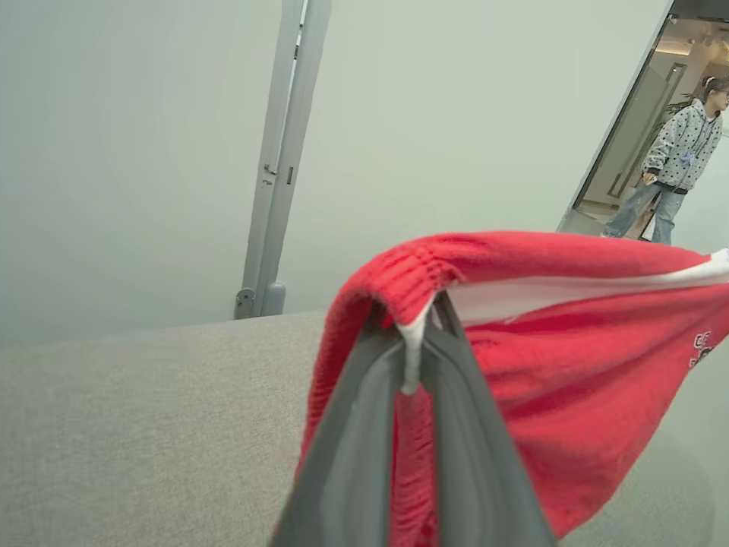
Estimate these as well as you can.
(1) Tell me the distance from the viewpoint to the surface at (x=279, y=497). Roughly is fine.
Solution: 310 millimeters
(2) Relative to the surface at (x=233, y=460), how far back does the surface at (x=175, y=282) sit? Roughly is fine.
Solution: 391 millimeters
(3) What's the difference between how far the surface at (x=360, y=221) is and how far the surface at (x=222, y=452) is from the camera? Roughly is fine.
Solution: 529 millimeters
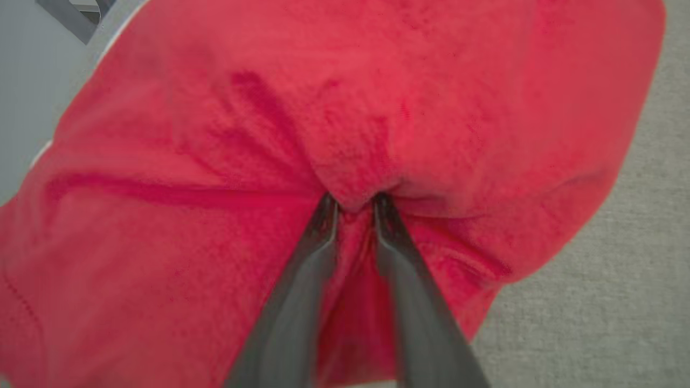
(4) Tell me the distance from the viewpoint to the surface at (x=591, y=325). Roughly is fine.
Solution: 101 millimeters
